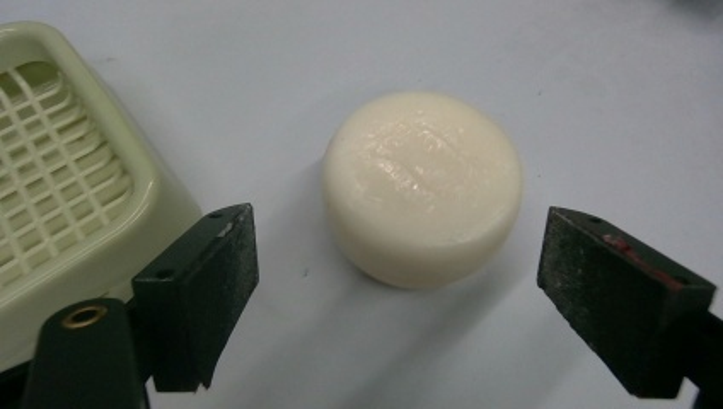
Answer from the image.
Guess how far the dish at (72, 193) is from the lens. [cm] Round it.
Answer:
About 13 cm.
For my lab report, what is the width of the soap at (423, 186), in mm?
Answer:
Approximately 60 mm.
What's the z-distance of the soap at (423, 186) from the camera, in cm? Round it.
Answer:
About 11 cm.
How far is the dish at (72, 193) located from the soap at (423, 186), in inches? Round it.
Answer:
Straight line: 5 in.
